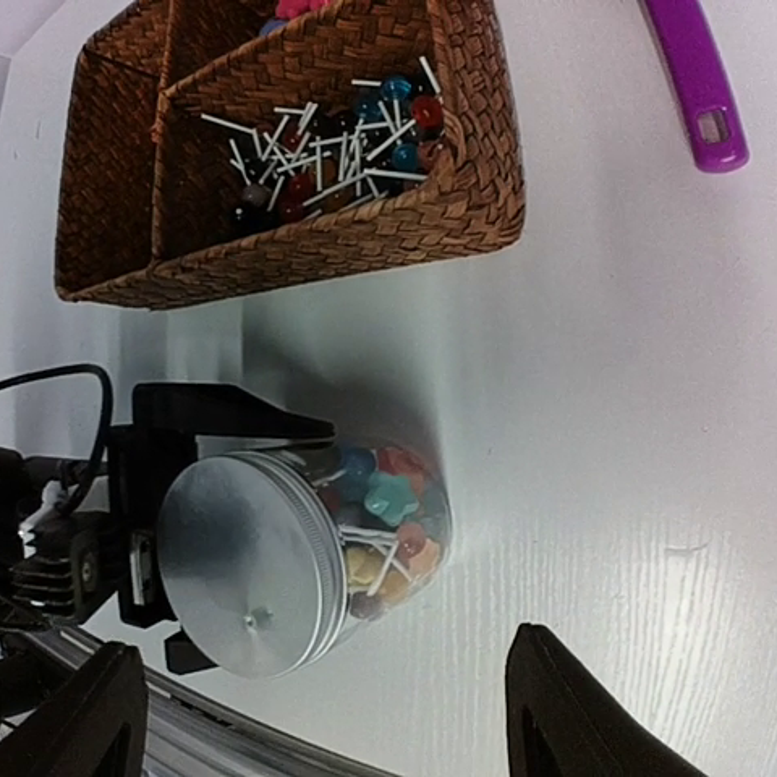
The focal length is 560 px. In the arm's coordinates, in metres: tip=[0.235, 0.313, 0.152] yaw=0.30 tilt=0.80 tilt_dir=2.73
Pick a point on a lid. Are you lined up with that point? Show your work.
Lid: at (250, 551)
Spot straight below the gripper: (539, 518)
Offset right in the image ≈ -0.071 m
Offset up in the image ≈ -0.001 m
Image right, in the arm's axes = (cos(yaw), sin(yaw)) = (cos(0.30), sin(0.30)) = (0.955, 0.296)
Image up, in the arm's axes = (-sin(yaw), cos(yaw)) = (-0.296, 0.955)
Move = offset right × image right + offset up × image up = -0.071 × (0.955, 0.296) + (-0.001) × (-0.296, 0.955) = (-0.068, -0.022) m
Target = tip + move = (0.235, 0.313) + (-0.068, -0.022) = (0.167, 0.291) m
Length of the move = √((-0.068)² + (-0.022)²) = 0.071 m
Lined up (within 0.02 m)? 0.071 ≥ 0.02, so no
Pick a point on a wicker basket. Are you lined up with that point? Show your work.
Wicker basket: at (465, 211)
Spot straight below the gripper: (539, 518)
Offset right in the image ≈ -0.010 m
Offset up in the image ≈ 0.116 m
Image right, in the arm's axes = (cos(yaw), sin(yaw)) = (cos(0.30), sin(0.30)) = (0.955, 0.296)
Image up, in the arm's axes = (-sin(yaw), cos(yaw)) = (-0.296, 0.955)
Move = offset right × image right + offset up × image up = -0.010 × (0.955, 0.296) + 0.116 × (-0.296, 0.955) = (-0.044, 0.108) m
Target = tip + move = (0.235, 0.313) + (-0.044, 0.108) = (0.191, 0.421) m
Length of the move = √((-0.044)² + 0.108²) = 0.117 m
Lined up (within 0.02 m)? 0.117 ≥ 0.02, so no
